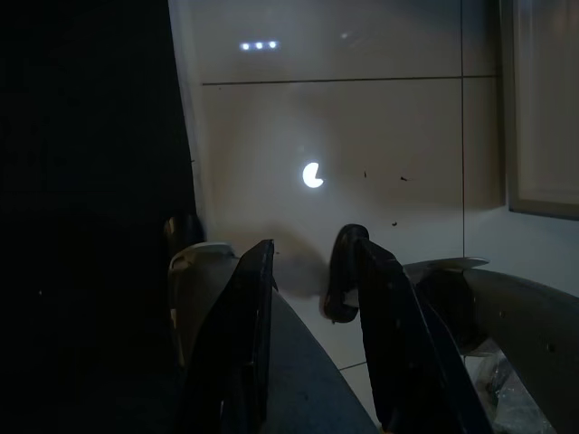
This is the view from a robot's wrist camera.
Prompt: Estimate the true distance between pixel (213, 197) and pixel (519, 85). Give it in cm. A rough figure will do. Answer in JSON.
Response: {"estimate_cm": 67}

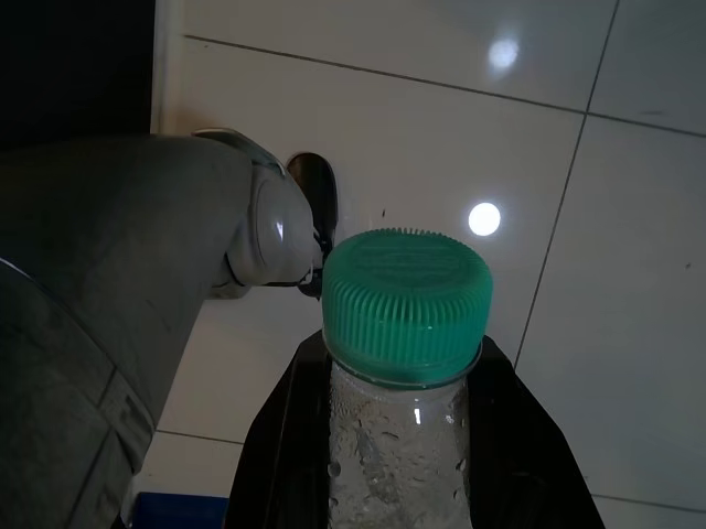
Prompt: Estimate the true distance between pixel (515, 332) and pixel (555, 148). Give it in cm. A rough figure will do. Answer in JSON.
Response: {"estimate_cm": 27}

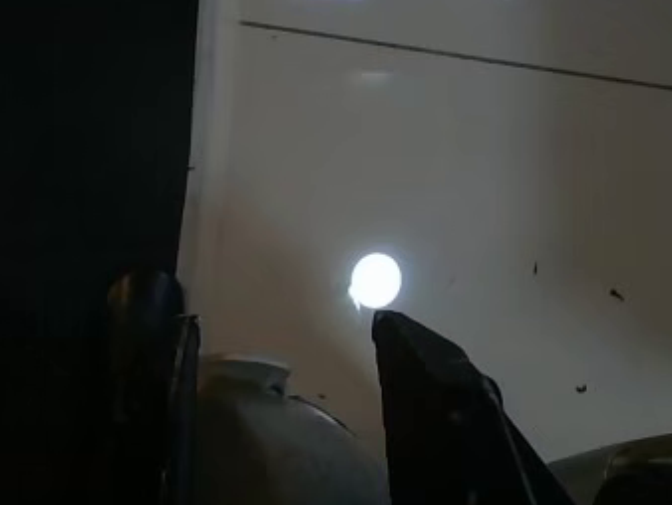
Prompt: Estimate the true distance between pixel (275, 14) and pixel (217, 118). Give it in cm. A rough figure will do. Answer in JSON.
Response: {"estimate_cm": 10}

